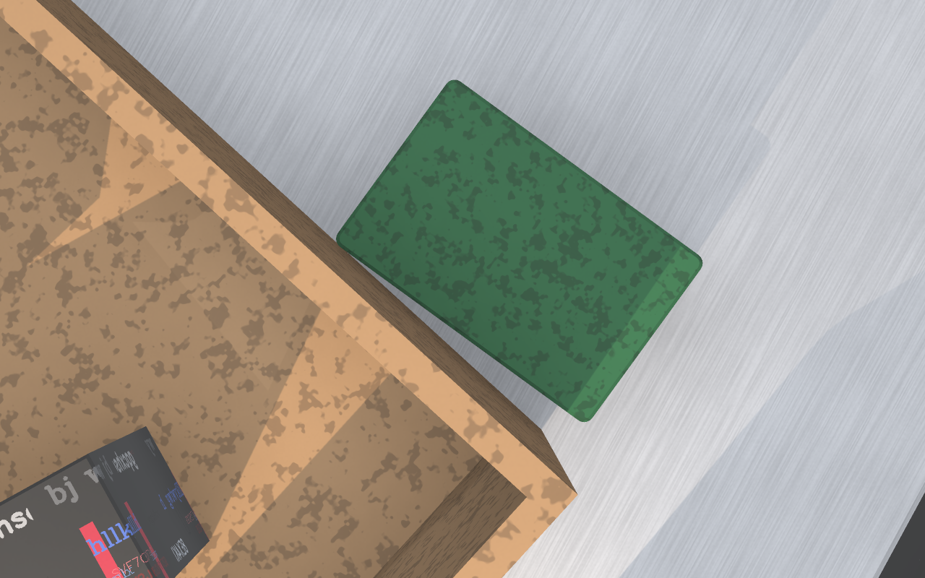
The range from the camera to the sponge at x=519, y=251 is 52.5 centimetres.
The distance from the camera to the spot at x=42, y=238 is 56.0 centimetres.
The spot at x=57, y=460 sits 56.0 centimetres from the camera.
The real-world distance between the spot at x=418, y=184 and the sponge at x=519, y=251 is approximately 3.3 centimetres.
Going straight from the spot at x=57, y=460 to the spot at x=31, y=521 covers 9.0 centimetres.
